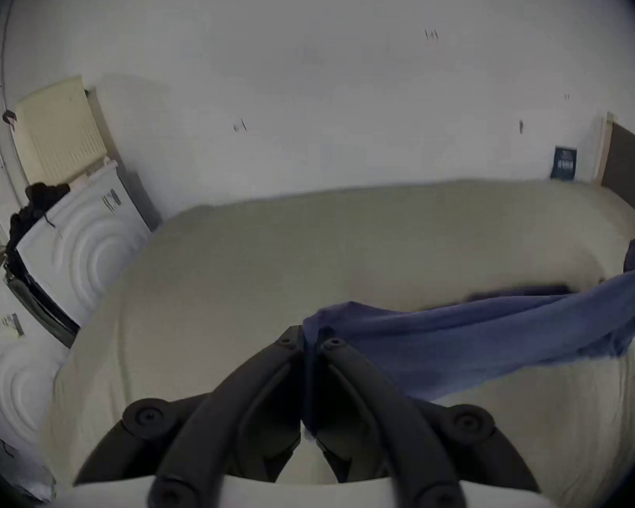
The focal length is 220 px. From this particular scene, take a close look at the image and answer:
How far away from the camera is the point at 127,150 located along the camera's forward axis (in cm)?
70.7

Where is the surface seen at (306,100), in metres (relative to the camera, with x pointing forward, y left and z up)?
(0.555, 0.032, 0.454)

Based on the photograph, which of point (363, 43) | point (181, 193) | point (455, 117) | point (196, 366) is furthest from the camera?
point (181, 193)

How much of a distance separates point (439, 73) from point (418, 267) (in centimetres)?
56.4

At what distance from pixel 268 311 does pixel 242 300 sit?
2.64 inches

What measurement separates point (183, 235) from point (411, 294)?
0.703 m

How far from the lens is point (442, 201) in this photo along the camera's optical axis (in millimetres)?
535

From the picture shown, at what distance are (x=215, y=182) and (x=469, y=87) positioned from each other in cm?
96.5

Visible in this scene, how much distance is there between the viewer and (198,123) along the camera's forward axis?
0.624 metres

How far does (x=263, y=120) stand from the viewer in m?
0.610

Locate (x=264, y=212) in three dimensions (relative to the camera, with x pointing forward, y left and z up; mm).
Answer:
(678, 165, 129)

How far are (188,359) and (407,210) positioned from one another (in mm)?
586

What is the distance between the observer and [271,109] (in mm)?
583

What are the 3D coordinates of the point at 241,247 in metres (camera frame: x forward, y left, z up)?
(0.554, 0.196, 0.016)

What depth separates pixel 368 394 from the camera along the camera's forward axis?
6.3 cm

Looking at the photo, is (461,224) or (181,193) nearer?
(461,224)

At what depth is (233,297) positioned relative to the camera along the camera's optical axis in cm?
42.3

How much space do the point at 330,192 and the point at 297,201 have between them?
11.0 cm

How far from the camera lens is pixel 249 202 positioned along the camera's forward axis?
0.764 metres

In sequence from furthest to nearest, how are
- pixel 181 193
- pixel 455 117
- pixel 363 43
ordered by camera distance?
pixel 181 193 → pixel 455 117 → pixel 363 43

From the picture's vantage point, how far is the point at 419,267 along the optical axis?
1.278 ft

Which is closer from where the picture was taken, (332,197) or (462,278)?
(462,278)

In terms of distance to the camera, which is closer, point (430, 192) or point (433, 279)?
point (433, 279)
